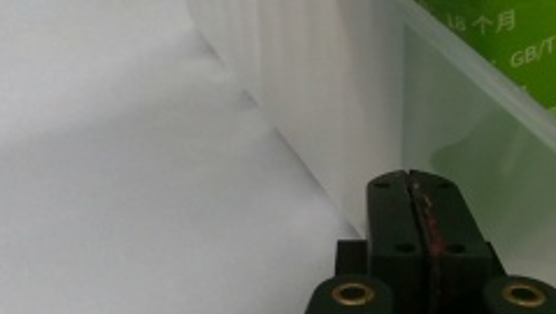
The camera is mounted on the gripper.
The point at (10, 189) lies at roughly 7.0 in from the camera.
Measured in 3D, the distance from the point at (236, 201) to the container at (331, 82) is 2.7 in.
The estimated depth of the container at (331, 82) from the camera is 4.6 in.
In the real scene, the point at (492, 184) and the point at (89, 259) are separated by 4.8 in, point to point.
By my estimate, the point at (161, 54) is 8.8 in from the camera.
